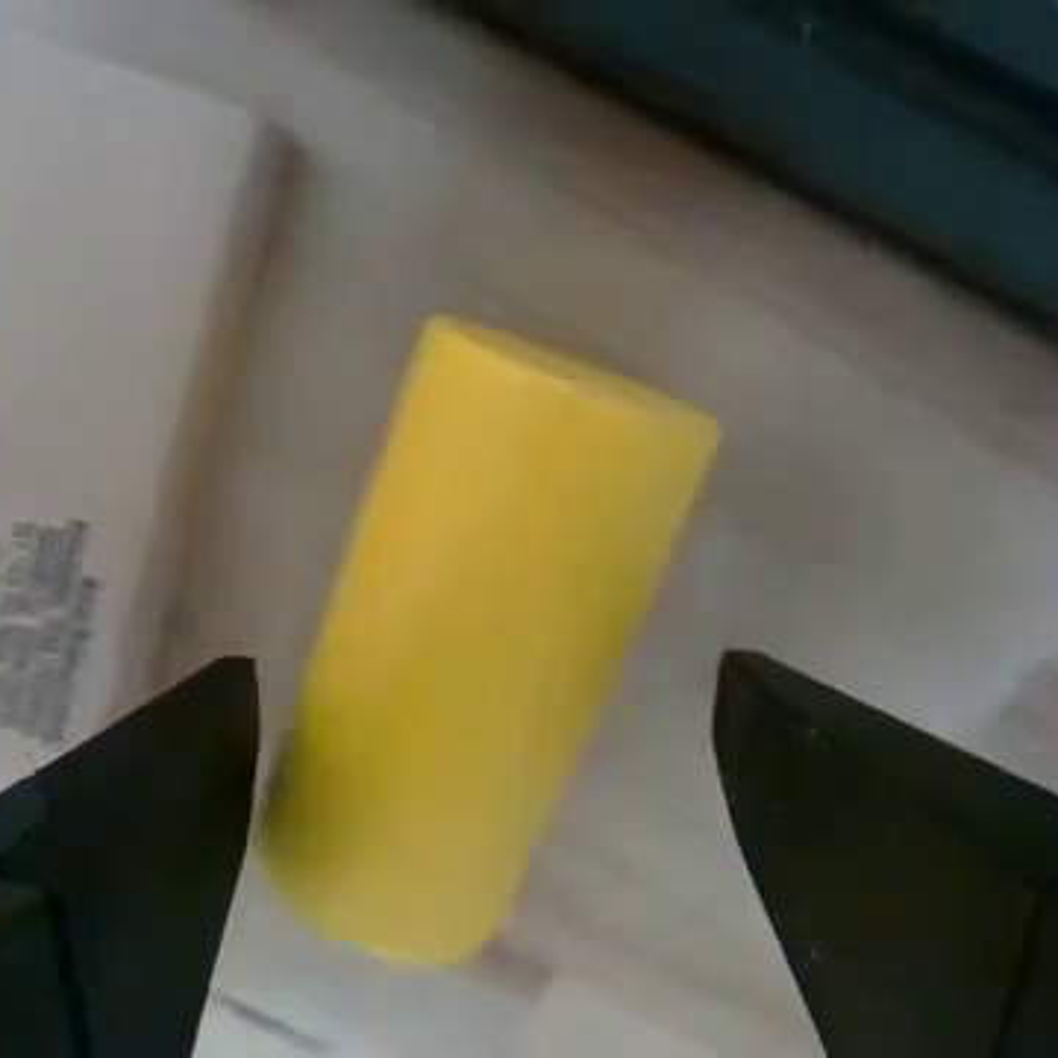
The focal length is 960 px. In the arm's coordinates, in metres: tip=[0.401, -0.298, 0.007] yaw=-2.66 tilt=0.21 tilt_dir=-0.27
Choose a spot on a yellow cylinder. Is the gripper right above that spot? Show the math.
Yellow cylinder: pixel (492, 630)
Going straight down, the gripper lands at: (489, 697)
Offset right in the image ≈ 0.001 m
Offset up in the image ≈ 0.014 m
Image right, in the arm's axes = (cos(yaw), sin(yaw)) = (cos(-2.66), sin(-2.66)) = (-0.886, -0.463)
Image up, in the arm's axes = (-sin(yaw), cos(yaw)) = (0.463, -0.886)
Move = offset right × image right + offset up × image up = 0.001 × (-0.886, -0.463) + 0.014 × (0.463, -0.886) = (0.006, -0.013) m
Target = tip + move = (0.401, -0.298) + (0.006, -0.013) = (0.407, -0.311) m
Distance to move = √(0.006² + (-0.013)²) = 0.014 m
Lined up (within 0.02 m)? 0.014 < 0.02, so yes
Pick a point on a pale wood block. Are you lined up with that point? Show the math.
Pale wood block: pixel (80, 442)
Going straight down, the gripper lands at: (489, 697)
Offset right in the image ≈ -0.042 m
Offset up in the image ≈ 0.029 m
Image right, in the arm's axes = (cos(yaw), sin(yaw)) = (cos(-2.66), sin(-2.66)) = (-0.886, -0.463)
Image up, in the arm's axes = (-sin(yaw), cos(yaw)) = (0.463, -0.886)
Move = offset right × image right + offset up × image up = -0.042 × (-0.886, -0.463) + 0.029 × (0.463, -0.886) = (0.051, -0.006) m
Target = tip + move = (0.401, -0.298) + (0.051, -0.006) = (0.452, -0.304) m
Distance to move = √(0.051² + (-0.006)²) = 0.051 m
Lined up (within 0.02 m)? 0.051 ≥ 0.02, so no
